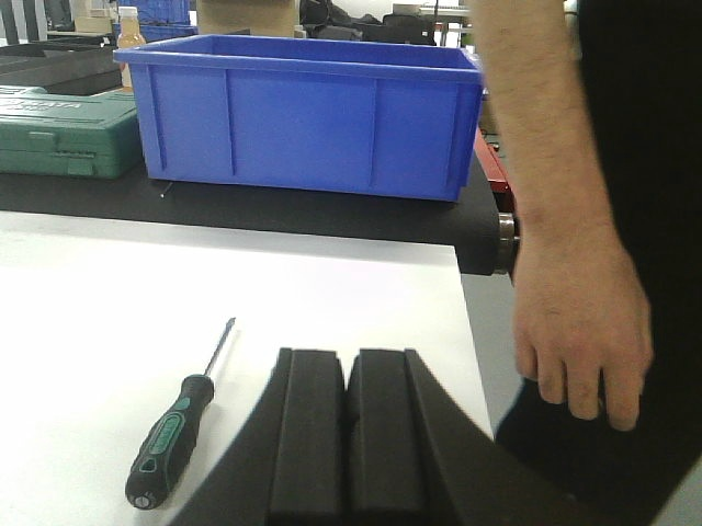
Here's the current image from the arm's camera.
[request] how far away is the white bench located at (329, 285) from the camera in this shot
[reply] 23.5 inches
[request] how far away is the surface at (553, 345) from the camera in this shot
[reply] 14.5 inches
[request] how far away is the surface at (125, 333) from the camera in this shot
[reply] 19.7 inches
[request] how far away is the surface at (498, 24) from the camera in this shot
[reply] 14.4 inches
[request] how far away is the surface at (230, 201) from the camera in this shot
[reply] 29.2 inches
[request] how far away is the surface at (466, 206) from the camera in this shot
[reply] 28.9 inches
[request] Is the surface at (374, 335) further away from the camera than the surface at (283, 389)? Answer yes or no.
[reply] Yes
